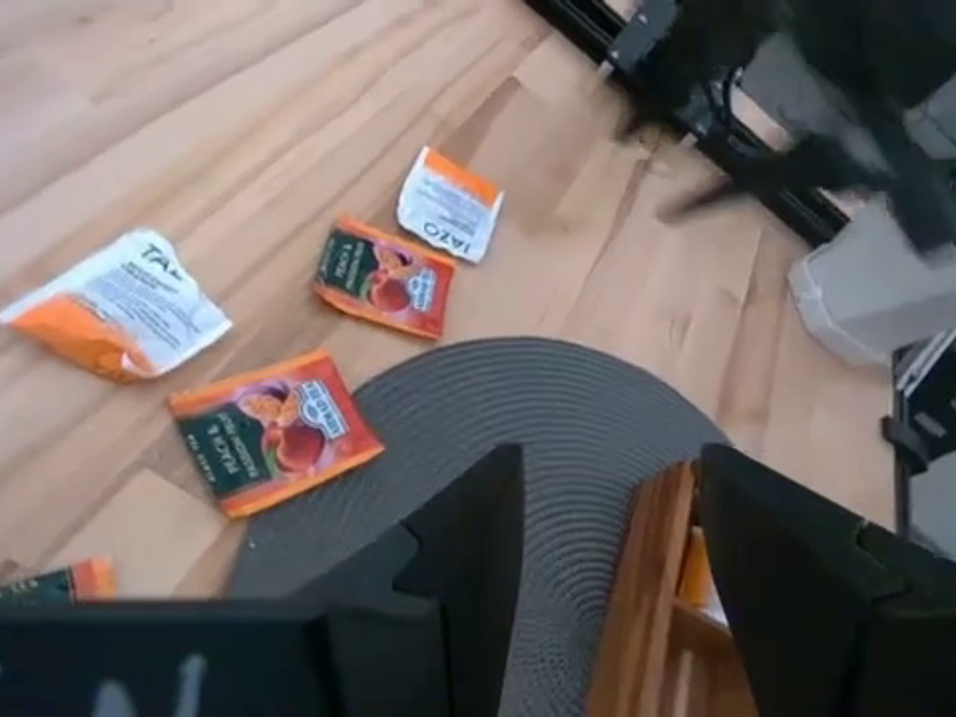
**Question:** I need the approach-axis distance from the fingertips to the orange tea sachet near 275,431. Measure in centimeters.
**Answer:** 17.4 centimeters

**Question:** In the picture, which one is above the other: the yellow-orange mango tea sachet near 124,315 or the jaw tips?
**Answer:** the yellow-orange mango tea sachet near 124,315

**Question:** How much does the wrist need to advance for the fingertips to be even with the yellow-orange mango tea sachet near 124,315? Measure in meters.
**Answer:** 0.175 meters

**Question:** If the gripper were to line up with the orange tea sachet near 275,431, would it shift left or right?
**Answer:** left

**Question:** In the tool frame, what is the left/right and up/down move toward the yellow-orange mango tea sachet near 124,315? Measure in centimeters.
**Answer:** 20.1 centimeters left, then 2.1 centimeters down

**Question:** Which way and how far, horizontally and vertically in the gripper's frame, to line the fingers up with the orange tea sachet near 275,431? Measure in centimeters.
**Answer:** 14.2 centimeters left, then 7.6 centimeters down

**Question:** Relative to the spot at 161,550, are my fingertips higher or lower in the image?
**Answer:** higher

